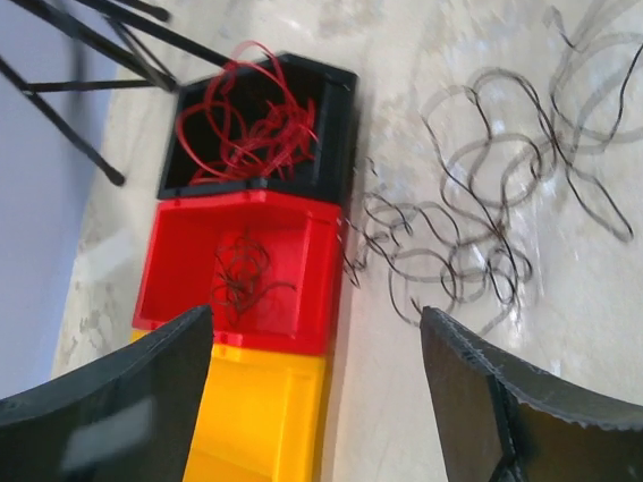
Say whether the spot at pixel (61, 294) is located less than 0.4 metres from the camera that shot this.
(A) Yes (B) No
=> B
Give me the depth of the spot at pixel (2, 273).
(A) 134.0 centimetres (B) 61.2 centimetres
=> B
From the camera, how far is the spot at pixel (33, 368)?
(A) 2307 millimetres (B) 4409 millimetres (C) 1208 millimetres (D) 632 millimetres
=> D
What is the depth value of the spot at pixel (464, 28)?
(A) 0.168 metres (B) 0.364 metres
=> B
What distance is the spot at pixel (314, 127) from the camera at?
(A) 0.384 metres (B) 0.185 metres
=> A
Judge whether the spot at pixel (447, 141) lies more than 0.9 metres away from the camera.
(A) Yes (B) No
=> B
